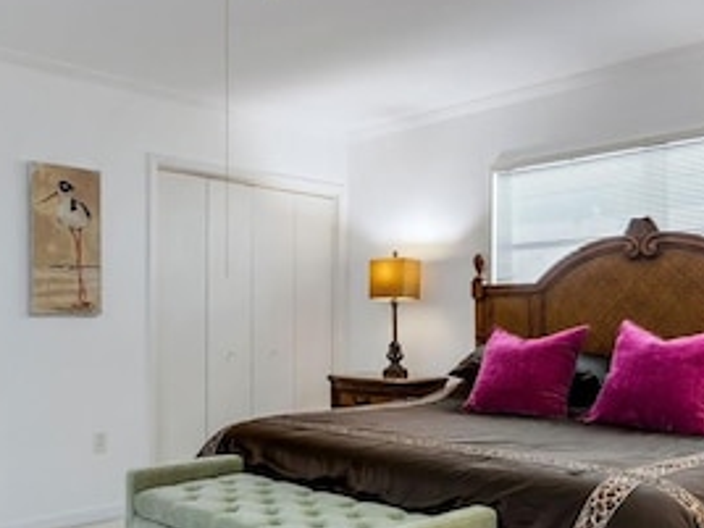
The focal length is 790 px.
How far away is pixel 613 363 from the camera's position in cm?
347

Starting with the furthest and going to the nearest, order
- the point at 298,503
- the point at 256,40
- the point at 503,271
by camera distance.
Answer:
1. the point at 503,271
2. the point at 256,40
3. the point at 298,503

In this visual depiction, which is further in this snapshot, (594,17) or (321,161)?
(321,161)

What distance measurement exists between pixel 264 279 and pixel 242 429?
7.08ft

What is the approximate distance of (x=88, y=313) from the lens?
4250mm

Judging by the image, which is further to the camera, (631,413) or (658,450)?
(631,413)

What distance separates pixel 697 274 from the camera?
3.94m

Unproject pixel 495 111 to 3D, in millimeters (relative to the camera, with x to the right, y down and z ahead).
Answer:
(852, -909, 4941)

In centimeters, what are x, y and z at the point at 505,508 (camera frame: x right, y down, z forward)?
(43, 70, 226)

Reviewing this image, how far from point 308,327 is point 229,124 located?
1.49m

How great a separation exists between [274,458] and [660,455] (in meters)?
1.36

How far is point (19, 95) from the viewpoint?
409 cm

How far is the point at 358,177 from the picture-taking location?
5.73 m

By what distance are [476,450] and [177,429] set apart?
8.59 ft

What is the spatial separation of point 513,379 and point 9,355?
8.22 ft

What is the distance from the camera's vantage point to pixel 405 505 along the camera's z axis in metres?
2.52

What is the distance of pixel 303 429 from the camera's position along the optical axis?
3.07 metres

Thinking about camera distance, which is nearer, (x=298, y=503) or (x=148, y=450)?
(x=298, y=503)

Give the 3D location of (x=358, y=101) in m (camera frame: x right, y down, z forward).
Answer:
(0.03, -1.00, 4.99)

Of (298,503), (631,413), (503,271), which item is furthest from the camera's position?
(503,271)

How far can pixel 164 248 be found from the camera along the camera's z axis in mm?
4763

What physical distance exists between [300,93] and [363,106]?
1.59 feet

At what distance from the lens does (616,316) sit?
416cm
